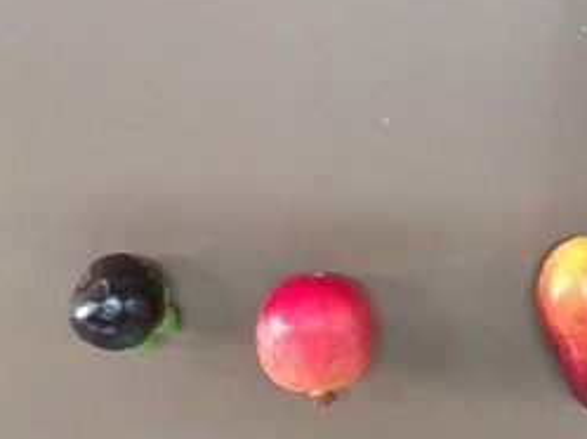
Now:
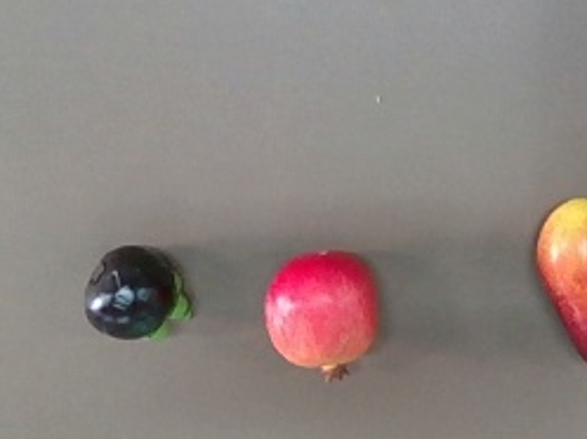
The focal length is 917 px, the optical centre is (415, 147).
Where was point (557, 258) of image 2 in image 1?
[559, 296]
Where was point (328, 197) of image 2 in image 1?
[328, 216]
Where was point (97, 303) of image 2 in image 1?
[83, 311]
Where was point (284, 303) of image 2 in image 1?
[276, 324]
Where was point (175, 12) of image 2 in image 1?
[185, 18]
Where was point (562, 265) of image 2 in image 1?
[563, 303]
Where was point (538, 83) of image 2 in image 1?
[550, 116]
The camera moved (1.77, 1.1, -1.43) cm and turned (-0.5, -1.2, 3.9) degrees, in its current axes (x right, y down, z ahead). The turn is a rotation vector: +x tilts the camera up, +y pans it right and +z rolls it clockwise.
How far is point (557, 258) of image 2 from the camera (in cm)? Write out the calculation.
Same point in image 1: (559, 296)
Lens distortion: small
With the camera's turn undone = (559, 296) rotated by (0.5, 1.2, -3.9) degrees = (588, 278)
Parallax in x = 588 - 557 = 31 px
Pixels from centre = 588 - 415 = 173 px
Depth = (focal length * move right - pixels from centre * move ahead) / parallax = (917 * 1.77 - 173 * (-1.43)) / 31 = (1623.09 - (-247.39)) / 31 = 1870.48 / 31 = 60.3 cm
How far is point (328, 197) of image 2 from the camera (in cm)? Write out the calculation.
Same point in image 1: (328, 216)
Lens distortion: small
With the camera's turn undone = (328, 216) rotated by (0.5, 1.2, -3.9) degrees = (352, 213)
Parallax in x = 352 - 328 = 24 px
Pixels from centre = 352 - 415 = -63 px
Depth = (focal length * move right - pixels from centre * move ahead) / parallax = (917 * 1.77 - (-63) * (-1.43)) / 24 = (1623.09 - 90.09) / 24 = 1533 / 24 = 63.9 cm
